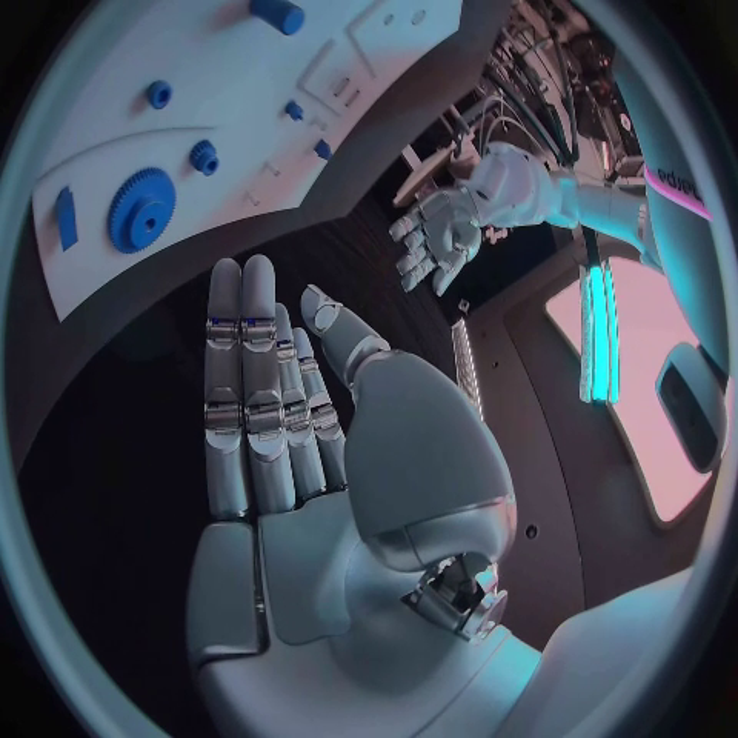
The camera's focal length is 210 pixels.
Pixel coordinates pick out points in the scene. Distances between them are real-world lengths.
<question>Report the point-to-point distance between the spot at pixel (265,194) and the spot at pixel (488,329). Tell me briefly.</question>
<answer>It comes to 2.63 m.</answer>
<question>Report the point-to-point distance between the spot at pixel (543,352) and the spot at pixel (497,274). Tell me briefly.</question>
<answer>It comes to 1.29 m.</answer>
<question>Report the point-to-point distance between the spot at pixel (306,185) and the spot at pixel (518,329). Tell me briefly.</question>
<answer>It comes to 2.41 m.</answer>
<question>Which is at a greater distance from the camera, the spot at pixel (259,185) or the spot at pixel (543,352)? Tell me briefly.</question>
<answer>The spot at pixel (543,352) is more distant.</answer>
<question>Do you think the spot at pixel (306,185) or the spot at pixel (488,329) is closer to the camera? Tell me briefly.</question>
<answer>The spot at pixel (306,185) is closer to the camera.</answer>
<question>Estimate the distance between the camera and the spot at pixel (497,274). Tell me briefly.</question>
<answer>I'd say 2.40 m.</answer>
<question>Between the spot at pixel (265,194) and the spot at pixel (518,329), how much farther out is the latter? Tell me briefly.</question>
<answer>About 1.65 m.</answer>
